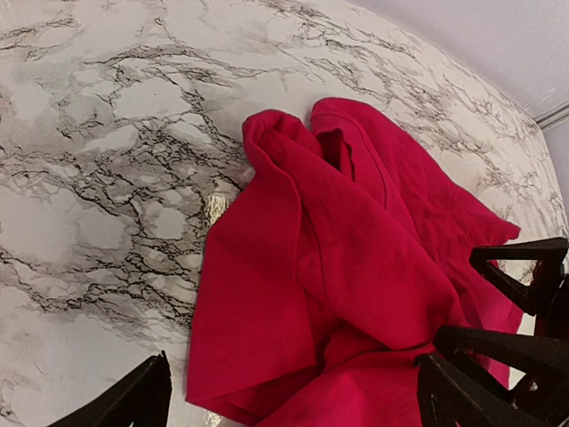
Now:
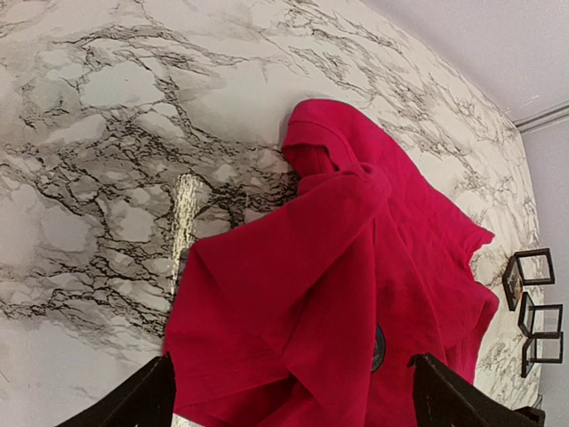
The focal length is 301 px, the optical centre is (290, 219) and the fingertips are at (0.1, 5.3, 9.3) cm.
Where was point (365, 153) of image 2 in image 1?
[384, 145]
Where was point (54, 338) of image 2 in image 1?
[89, 331]
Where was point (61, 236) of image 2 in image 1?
[98, 234]
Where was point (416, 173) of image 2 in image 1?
[437, 168]
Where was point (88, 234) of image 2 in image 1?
[123, 232]
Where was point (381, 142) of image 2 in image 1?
[399, 137]
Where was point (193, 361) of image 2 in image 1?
[219, 353]
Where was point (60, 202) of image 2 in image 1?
[96, 204]
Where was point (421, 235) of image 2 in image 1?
[446, 229]
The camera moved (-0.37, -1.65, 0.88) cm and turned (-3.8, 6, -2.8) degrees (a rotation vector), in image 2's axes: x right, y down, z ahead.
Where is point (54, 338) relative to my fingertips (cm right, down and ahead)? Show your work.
Match in image 1: (89, 331)
Lens distortion: too large to triangulate
Estimated depth: about 12.6 cm
Right of the camera: about -13.5 cm
Down from the camera: about 6.8 cm
From the fingertips = (right, down, depth) - fingertips = (-13.5, 6.8, 12.6) - (0.1, 5.3, 9.3) = (-13.6, 1.5, 3.3) cm
Between the fingers? no
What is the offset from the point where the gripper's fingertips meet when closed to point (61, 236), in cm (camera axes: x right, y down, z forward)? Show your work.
Match in image 1: (98, 234)
Lens distortion: significant, but it mostly cancels in the depth
With the camera's turn undone = (98, 234) rotated by (3.8, -6, 2.8) degrees = (50, 203)
Disparity in y = 203 - 236 = -33 px
Pixels from centre = 203 - 219 = -16 px
Depth = (focal length * move down - pixels from centre * move ahead) / disparity = (301 * (-1.65) - (-16) * 0.88) / (-33) = (-496.65 - (-14.08)) / (-33) = -482.57 / (-33) = 14.6 cm
Right of the camera: about -13.9 cm
Down from the camera: about 1.0 cm
From the fingertips = (right, down, depth) - fingertips = (-13.9, 1.0, 14.6) - (0.1, 5.3, 9.3) = (-14.0, -4.3, 5.3) cm
Between the fingers? no
